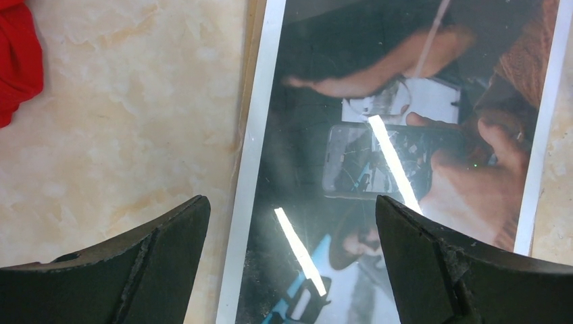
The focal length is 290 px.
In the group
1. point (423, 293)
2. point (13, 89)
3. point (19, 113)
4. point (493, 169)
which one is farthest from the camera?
point (493, 169)

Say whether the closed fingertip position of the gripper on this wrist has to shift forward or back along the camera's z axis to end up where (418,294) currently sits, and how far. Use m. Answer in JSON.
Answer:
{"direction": "back", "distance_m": 0.053}

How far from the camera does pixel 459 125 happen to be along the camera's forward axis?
0.281m

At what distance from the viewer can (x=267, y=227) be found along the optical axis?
26.4cm

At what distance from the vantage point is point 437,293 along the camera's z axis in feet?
0.276

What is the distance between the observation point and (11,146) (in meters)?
0.241

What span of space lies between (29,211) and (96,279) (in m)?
0.255

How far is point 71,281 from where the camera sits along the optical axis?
5.6 cm

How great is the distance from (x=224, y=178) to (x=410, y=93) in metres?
0.189

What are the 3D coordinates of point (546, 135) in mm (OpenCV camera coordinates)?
(260, -27, 294)

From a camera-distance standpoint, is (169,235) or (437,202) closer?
(169,235)

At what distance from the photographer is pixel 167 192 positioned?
25.6cm

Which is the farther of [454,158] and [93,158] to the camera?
[454,158]

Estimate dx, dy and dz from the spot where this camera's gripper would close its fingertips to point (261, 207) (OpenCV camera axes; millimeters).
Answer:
(-27, 22, 113)

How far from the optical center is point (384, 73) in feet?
0.886

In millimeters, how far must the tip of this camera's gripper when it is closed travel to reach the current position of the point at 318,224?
128

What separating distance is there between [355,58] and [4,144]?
30.8cm

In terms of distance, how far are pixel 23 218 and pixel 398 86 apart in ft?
1.141

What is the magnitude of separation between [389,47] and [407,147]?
0.095m

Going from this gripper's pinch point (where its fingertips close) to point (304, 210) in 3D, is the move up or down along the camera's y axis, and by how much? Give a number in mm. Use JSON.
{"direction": "down", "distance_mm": 25}

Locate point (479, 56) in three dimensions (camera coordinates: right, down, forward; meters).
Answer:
(0.182, -0.103, 0.280)

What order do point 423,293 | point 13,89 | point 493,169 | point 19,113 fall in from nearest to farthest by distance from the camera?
point 423,293
point 13,89
point 19,113
point 493,169

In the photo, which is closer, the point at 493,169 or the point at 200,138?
the point at 200,138

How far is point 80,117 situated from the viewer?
0.805ft

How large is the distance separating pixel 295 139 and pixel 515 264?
211mm

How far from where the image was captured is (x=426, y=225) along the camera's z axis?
10.0 centimetres

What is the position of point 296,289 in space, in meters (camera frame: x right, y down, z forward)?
(0.005, 0.118, 0.269)
